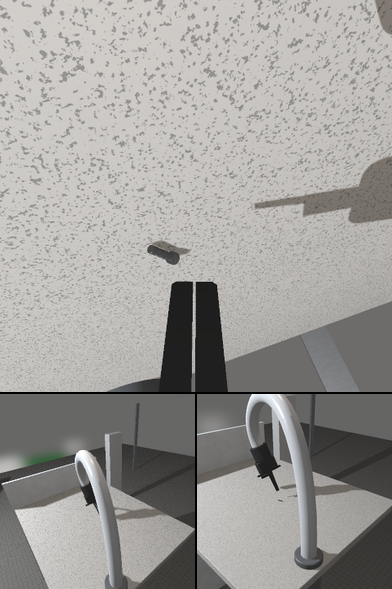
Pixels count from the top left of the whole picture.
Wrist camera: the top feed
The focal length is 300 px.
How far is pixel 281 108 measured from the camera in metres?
0.096

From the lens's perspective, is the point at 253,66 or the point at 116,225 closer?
the point at 253,66

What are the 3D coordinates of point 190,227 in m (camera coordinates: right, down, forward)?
(-0.002, 0.014, 0.135)

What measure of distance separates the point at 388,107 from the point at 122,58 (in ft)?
0.315

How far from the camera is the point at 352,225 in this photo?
18.3 centimetres

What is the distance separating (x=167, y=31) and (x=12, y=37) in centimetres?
3.3

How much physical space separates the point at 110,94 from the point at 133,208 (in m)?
0.048

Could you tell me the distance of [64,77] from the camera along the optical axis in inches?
2.75

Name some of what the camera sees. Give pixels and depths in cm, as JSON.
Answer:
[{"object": "bolt", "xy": [164, 254], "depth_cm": 13.9}]

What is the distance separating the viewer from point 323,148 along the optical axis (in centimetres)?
11.8

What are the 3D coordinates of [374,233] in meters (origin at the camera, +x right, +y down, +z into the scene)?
(0.120, 0.025, 0.204)

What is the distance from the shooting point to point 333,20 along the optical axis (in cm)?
7.8

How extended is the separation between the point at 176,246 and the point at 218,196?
0.038m

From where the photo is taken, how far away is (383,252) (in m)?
0.242

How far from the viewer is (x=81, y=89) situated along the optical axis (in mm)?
73

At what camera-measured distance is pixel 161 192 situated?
11.1 centimetres
